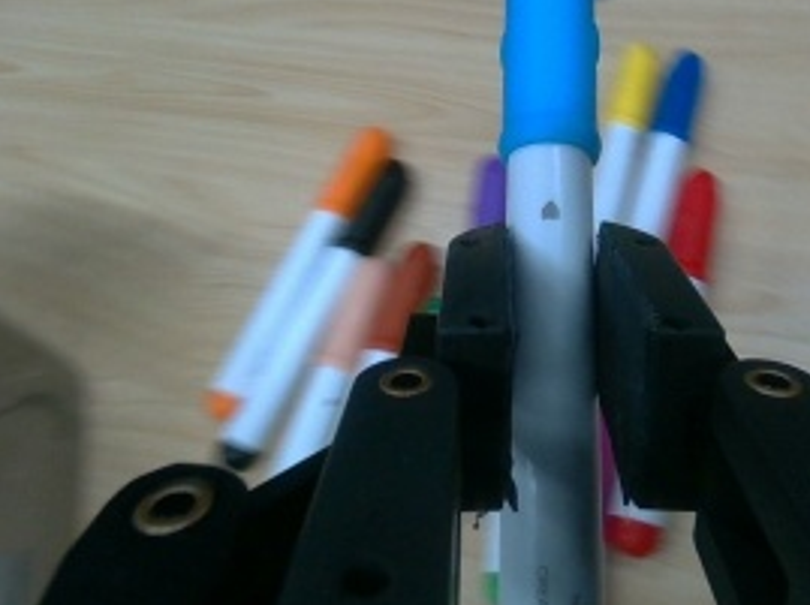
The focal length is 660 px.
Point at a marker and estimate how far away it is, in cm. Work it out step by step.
Position in the image: (353, 182)
Edge pixels: (212, 415), (381, 130)
Size in pixels = √((381 − 212)² + (415 − 130)²) = 331 px
Real size ≈ 13.3 cm
Distance from the camera = focal length × real size / size in pixels = 660 × 13.3 / 331 = 26.5 cm
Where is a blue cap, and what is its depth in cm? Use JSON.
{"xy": [552, 34], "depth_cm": 12.2}
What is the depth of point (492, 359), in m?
0.08
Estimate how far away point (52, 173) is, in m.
0.34
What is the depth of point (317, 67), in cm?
33.5
